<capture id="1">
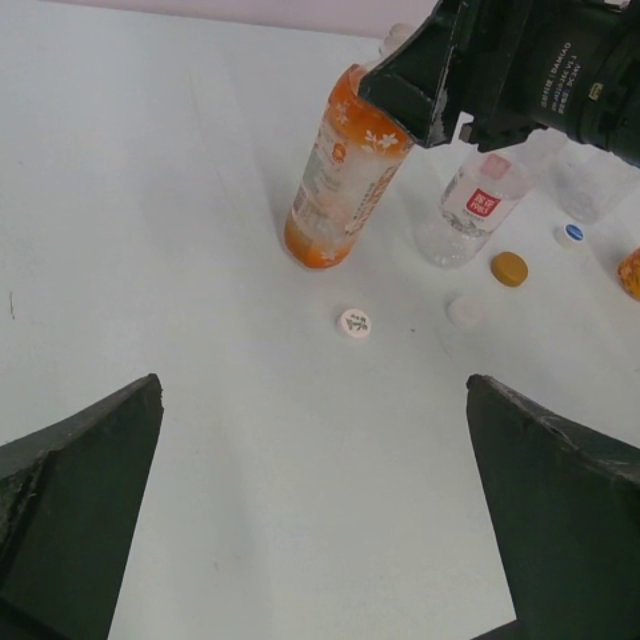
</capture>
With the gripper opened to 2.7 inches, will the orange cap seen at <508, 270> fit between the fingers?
Yep.
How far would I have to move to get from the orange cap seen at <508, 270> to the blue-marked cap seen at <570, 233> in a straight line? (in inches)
Approximately 4.9 inches.
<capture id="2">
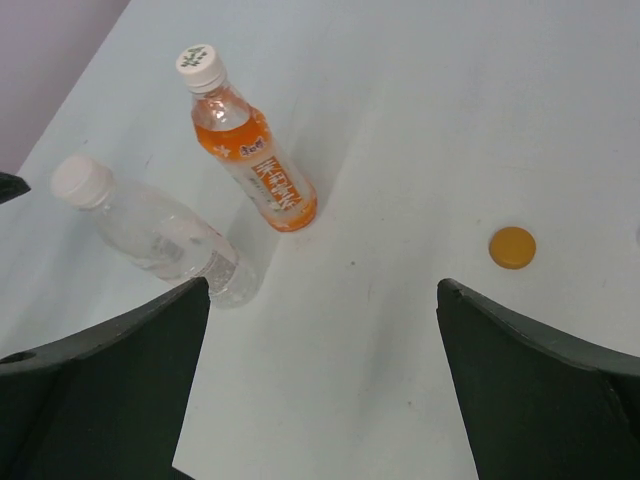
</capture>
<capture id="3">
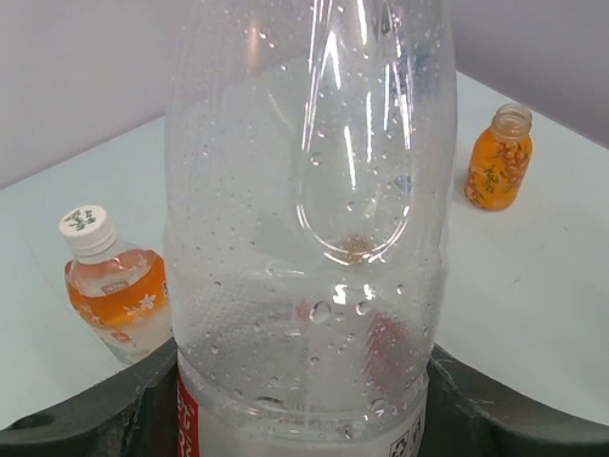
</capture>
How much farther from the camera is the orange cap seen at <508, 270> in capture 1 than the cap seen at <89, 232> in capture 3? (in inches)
10.8 inches.
